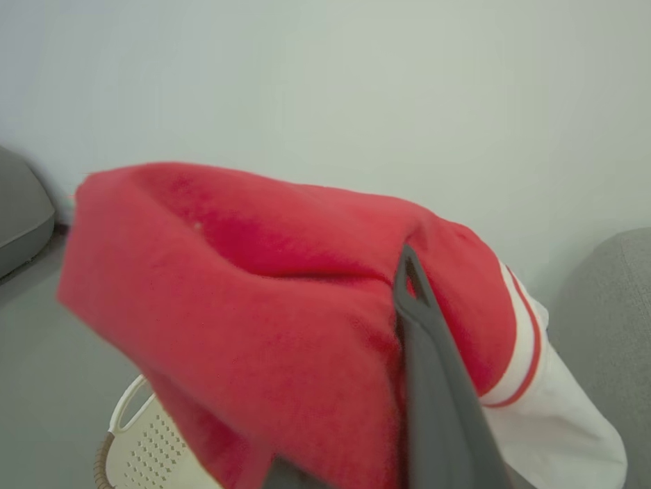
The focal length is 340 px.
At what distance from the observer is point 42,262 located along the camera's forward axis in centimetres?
104.7

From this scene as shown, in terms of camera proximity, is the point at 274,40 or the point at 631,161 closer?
the point at 631,161

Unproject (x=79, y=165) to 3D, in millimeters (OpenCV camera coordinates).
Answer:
(-591, -193, 903)

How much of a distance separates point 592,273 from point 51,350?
98.0cm

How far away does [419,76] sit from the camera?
441 millimetres

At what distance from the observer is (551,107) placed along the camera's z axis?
0.388 metres

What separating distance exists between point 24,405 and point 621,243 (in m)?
0.977

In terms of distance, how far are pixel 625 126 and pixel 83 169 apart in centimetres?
108.8

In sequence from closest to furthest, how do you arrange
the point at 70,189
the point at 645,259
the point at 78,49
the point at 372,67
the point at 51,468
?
1. the point at 645,259
2. the point at 372,67
3. the point at 51,468
4. the point at 78,49
5. the point at 70,189

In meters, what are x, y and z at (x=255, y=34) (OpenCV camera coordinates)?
(-0.100, -0.305, 0.512)

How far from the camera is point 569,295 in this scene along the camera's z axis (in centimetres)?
42.4

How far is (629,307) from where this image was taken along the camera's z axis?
296mm

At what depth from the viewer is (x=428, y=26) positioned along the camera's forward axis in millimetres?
405

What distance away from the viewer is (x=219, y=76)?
1.901 feet

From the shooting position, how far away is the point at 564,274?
502 millimetres

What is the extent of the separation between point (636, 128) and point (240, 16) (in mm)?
544

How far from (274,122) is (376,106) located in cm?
18.1

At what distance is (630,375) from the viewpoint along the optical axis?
0.842ft

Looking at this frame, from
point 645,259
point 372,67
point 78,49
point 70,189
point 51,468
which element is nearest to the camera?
point 645,259

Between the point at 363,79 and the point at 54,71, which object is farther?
the point at 54,71

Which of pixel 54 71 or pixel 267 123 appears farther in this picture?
pixel 54 71

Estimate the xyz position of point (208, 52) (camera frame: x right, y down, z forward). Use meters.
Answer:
(-0.182, -0.302, 0.564)

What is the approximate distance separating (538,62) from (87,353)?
92.3 cm
